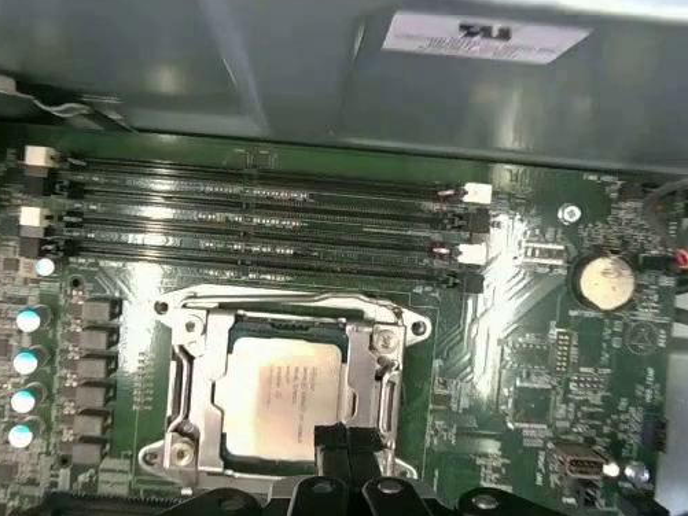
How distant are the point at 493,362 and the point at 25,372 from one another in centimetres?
17.1

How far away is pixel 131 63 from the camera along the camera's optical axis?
0.12 metres

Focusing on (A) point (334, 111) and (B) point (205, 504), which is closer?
(B) point (205, 504)

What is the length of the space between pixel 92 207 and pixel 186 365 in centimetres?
6.7

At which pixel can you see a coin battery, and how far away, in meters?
(603, 277), 0.204 meters

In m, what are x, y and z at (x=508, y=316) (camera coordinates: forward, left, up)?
(0.208, -0.062, -0.022)

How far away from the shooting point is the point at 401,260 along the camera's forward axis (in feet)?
0.66

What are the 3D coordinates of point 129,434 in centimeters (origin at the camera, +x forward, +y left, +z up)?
(20.0, 8.0, -6.6)

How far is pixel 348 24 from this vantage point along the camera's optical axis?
0.09 m

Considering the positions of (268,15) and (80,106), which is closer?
(268,15)

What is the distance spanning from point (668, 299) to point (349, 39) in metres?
0.18

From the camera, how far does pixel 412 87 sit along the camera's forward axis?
12.1 centimetres

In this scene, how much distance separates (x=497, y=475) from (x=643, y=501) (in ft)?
0.18

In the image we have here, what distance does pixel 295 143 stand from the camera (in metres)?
0.19

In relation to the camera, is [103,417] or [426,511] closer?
[426,511]

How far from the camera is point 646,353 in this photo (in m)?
0.21

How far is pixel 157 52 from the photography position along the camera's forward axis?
0.11 metres

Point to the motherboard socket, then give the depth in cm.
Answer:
[180,379], 19.5 cm

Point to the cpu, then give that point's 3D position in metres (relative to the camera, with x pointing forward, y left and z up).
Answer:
(276, 389), at (0.195, 0.024, -0.047)

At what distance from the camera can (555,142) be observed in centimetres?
16.9
